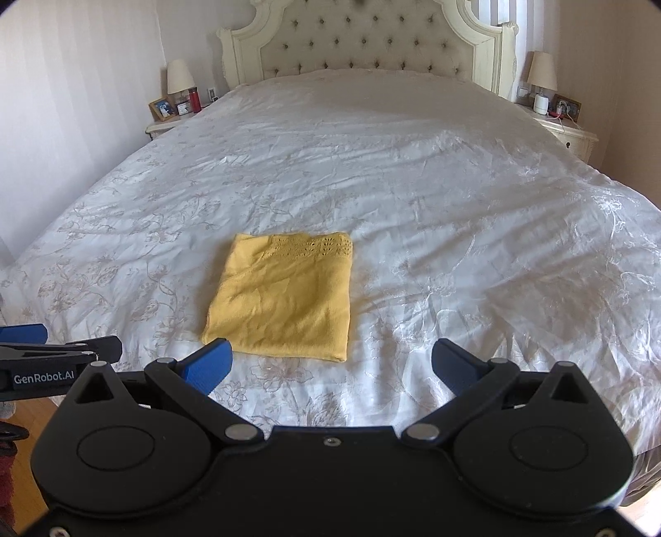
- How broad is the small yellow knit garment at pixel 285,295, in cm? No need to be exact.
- 20 cm
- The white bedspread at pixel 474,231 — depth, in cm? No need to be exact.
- 52 cm
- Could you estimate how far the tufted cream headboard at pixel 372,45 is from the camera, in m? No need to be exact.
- 1.41 m
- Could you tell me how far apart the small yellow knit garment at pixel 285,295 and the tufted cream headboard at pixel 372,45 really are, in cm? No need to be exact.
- 168 cm
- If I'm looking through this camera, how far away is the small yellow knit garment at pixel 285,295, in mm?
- 448 mm
